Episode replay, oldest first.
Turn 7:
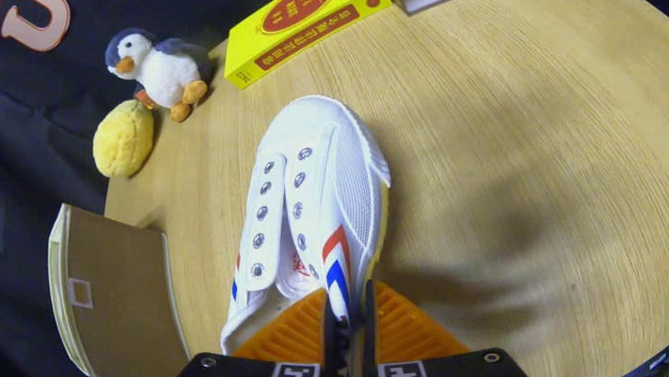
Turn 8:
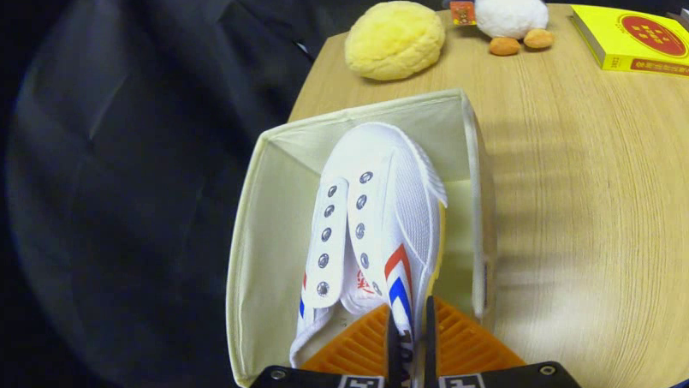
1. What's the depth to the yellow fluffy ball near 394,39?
The depth is 13.6 inches.
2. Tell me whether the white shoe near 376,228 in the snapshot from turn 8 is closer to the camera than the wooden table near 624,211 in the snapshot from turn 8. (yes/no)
yes
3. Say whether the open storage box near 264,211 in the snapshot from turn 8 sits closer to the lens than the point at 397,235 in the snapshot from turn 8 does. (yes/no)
no
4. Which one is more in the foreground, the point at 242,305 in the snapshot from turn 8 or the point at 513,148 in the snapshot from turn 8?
The point at 242,305 in the snapshot from turn 8.
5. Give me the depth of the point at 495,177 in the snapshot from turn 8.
11.6 inches.
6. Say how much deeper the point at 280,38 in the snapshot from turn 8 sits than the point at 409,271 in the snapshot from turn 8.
The gap is 27.2 inches.
